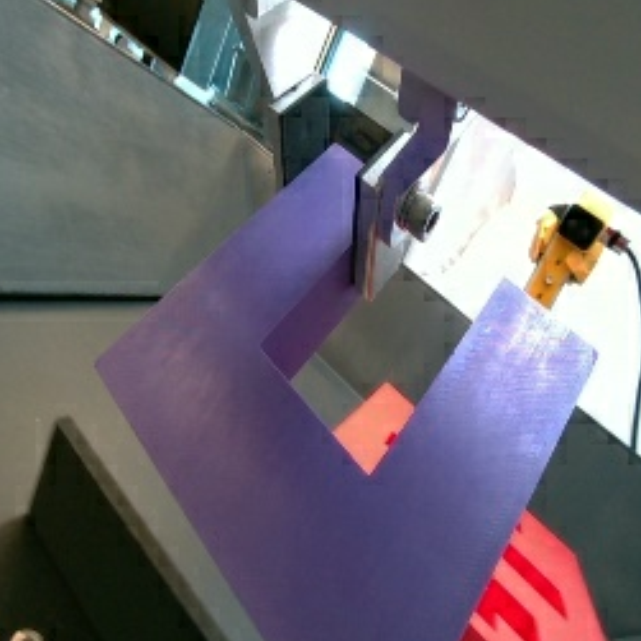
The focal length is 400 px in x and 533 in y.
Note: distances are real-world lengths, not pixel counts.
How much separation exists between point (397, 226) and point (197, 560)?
0.581 feet

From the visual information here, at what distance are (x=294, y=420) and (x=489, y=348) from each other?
0.266 ft

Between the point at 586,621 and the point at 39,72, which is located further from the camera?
the point at 39,72

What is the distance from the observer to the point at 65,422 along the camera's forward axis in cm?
17.5

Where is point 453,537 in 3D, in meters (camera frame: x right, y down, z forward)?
(0.043, 0.053, 0.130)

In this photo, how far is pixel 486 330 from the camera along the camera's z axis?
166 mm

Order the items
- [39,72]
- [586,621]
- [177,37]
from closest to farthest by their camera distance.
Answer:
1. [586,621]
2. [39,72]
3. [177,37]

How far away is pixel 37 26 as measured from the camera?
340 millimetres

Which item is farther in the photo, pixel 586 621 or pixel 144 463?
pixel 586 621

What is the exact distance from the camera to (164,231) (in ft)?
1.44

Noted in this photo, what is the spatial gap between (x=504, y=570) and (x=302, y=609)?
0.24 metres

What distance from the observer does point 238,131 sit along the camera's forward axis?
2.038ft

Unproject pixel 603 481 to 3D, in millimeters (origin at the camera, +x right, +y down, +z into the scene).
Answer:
(332, 141, 467)

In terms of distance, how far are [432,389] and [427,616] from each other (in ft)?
0.19

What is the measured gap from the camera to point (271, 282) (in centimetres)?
17.6

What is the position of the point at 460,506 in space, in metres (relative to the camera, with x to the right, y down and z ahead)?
(0.047, 0.047, 0.134)

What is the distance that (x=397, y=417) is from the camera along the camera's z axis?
404 millimetres

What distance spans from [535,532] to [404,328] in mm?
236

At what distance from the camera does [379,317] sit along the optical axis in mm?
557

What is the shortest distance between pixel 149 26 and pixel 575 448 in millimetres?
3463

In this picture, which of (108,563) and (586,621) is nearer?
(108,563)

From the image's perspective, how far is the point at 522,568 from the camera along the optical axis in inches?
13.25

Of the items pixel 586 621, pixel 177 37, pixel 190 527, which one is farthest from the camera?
pixel 177 37
